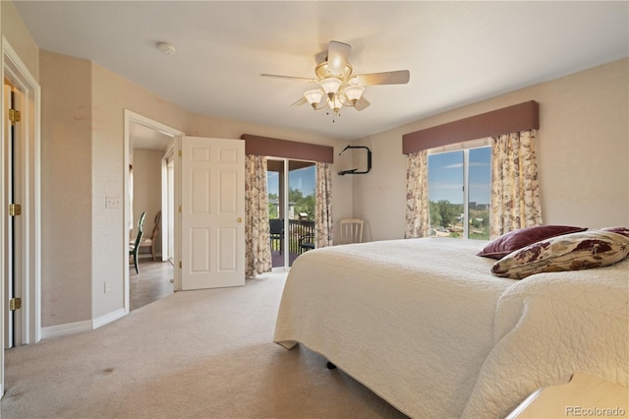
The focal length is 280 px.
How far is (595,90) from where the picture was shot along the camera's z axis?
254 centimetres

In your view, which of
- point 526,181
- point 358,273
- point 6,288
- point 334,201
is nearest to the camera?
point 358,273

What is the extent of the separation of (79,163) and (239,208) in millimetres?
1836

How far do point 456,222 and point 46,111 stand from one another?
14.9 feet

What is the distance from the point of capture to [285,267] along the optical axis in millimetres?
4887

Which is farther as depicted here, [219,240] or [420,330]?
[219,240]

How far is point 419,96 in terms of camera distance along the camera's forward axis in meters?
3.28

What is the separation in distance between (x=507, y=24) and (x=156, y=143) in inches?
228

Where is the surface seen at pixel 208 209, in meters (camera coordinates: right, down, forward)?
(-1.44, -0.01, 3.78)

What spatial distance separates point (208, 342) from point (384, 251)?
5.18 ft

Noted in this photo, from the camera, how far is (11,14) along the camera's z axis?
5.88ft

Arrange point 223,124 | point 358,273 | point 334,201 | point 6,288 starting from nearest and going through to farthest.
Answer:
1. point 358,273
2. point 6,288
3. point 223,124
4. point 334,201

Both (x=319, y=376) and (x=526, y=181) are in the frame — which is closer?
(x=319, y=376)

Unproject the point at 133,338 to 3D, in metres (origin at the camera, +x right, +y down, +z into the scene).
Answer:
(-1.51, 1.07, 2.30)

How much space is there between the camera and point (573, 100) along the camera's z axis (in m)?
2.66

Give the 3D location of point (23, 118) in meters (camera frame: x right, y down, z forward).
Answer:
(-2.28, -0.71, 2.17)

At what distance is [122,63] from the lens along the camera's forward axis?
99.3 inches

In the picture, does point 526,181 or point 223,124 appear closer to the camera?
point 526,181

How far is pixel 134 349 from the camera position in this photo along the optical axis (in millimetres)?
2119

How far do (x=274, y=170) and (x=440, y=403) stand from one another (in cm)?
418

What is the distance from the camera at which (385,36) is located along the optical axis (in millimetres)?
2119

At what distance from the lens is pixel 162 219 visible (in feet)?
18.7

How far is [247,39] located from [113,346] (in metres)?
2.61
